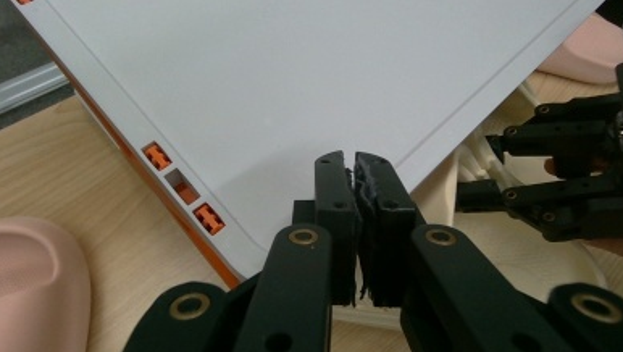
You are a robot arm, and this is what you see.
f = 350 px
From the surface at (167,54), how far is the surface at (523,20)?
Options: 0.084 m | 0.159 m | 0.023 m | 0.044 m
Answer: 0.159 m
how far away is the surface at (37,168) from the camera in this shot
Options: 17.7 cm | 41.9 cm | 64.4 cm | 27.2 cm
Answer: 27.2 cm
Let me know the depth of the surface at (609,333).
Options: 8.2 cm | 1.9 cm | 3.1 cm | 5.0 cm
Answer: 5.0 cm
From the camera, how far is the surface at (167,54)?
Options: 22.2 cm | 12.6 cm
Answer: 12.6 cm
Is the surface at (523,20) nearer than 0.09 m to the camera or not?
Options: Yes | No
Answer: No
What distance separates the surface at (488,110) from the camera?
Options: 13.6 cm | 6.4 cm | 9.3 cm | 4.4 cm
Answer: 13.6 cm
